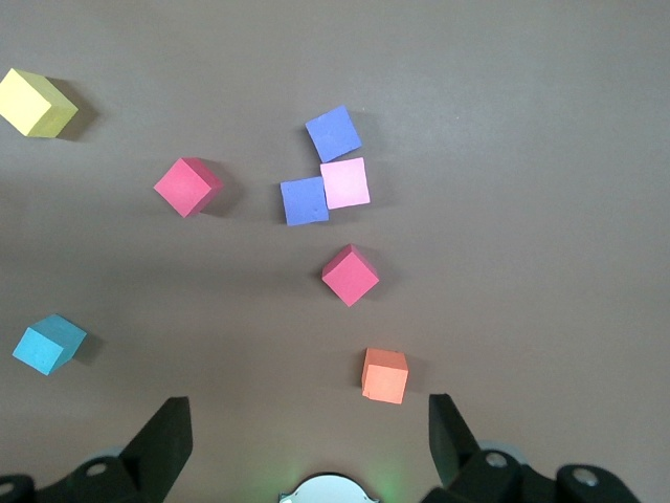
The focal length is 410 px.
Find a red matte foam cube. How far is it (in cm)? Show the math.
Position in the image: (384, 367)
Edges: (381, 400), (389, 351)
Apparent size = √((389 - 381)² + (400 - 351)²) = 50 px
True size ≈ 7.6 cm
Depth = focal length · true size / apparent size = 410 · 7.6 / 50 = 62.3 cm
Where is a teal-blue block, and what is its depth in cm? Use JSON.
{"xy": [49, 343], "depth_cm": 61.0}
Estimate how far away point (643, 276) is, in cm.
63.1
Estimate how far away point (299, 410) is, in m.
0.70
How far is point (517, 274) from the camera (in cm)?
63.5
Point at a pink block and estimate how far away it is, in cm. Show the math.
Position in the image: (190, 186)
Edges: (170, 204), (206, 168)
Apparent size = √((206 - 170)² + (204 - 168)²) = 51 px
True size ≈ 7.4 cm
Depth = focal length · true size / apparent size = 410 · 7.4 / 51 = 59.5 cm
